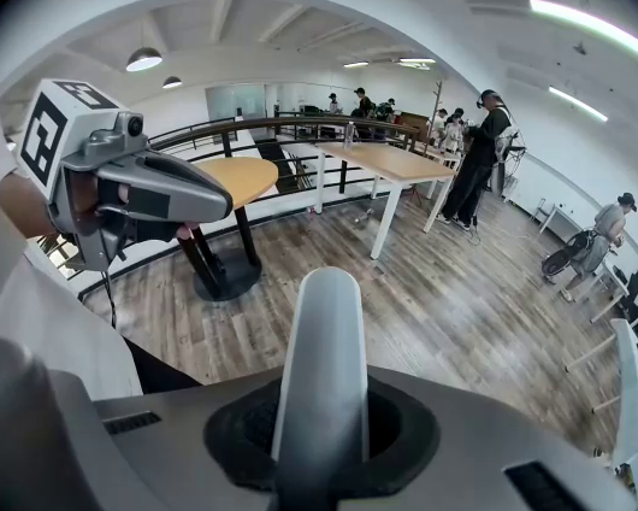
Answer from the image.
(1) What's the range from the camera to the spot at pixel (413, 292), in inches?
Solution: around 51.4 in
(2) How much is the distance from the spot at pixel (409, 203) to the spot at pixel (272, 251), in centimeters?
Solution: around 209.0 cm
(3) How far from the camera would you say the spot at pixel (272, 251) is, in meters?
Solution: around 1.608 m
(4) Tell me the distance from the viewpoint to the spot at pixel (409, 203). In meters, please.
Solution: around 2.480 m
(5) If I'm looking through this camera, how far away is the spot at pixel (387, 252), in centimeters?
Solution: around 164.3 cm
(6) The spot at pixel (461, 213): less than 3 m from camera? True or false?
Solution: true
